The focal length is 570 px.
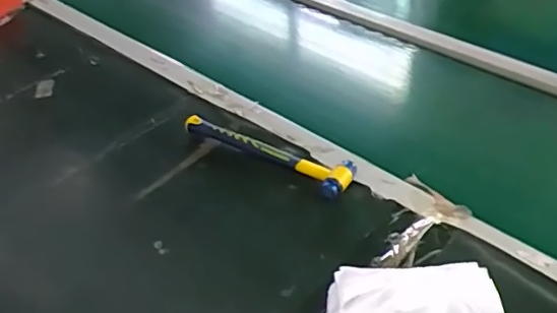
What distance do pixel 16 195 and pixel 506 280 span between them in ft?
1.925

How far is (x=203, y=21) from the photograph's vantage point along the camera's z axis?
136.7cm

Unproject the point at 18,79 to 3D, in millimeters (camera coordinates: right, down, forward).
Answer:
(-418, -124, 912)

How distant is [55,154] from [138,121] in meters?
0.123

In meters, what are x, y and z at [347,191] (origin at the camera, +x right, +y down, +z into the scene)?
(0.083, 0.042, 0.682)

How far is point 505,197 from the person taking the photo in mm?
1873

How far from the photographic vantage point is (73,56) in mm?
968

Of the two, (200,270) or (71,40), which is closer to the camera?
(200,270)

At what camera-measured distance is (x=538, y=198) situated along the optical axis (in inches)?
69.50

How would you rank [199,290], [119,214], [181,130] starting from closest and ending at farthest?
1. [199,290]
2. [119,214]
3. [181,130]

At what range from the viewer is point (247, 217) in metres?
0.665

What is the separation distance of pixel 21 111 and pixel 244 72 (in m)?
0.725

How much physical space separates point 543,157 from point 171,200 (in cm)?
146.2

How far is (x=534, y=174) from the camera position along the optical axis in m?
1.800

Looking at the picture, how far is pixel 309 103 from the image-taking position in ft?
5.498

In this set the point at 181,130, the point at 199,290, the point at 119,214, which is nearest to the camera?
the point at 199,290

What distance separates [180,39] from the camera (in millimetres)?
1428

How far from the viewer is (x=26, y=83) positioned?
90.3 centimetres

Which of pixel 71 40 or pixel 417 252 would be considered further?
pixel 71 40

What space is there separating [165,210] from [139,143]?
0.146 meters

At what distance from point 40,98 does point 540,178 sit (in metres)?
1.504

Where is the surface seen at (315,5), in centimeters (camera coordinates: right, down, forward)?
(7.2, -29.2, 109.4)

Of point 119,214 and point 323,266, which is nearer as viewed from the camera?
point 323,266
